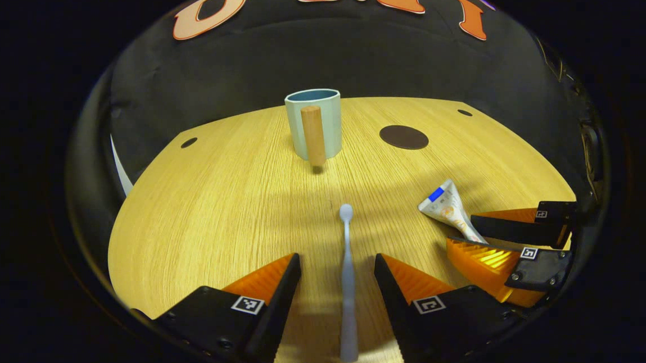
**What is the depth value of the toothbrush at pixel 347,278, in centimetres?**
approx. 13.5 cm

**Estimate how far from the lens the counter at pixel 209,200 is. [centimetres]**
approx. 22.3 cm

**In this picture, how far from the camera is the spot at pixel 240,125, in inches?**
approx. 16.5 in

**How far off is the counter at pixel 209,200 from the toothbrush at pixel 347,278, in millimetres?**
approx. 215 mm

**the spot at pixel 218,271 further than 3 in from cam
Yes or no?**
yes

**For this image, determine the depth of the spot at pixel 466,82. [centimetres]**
approx. 40.8 cm

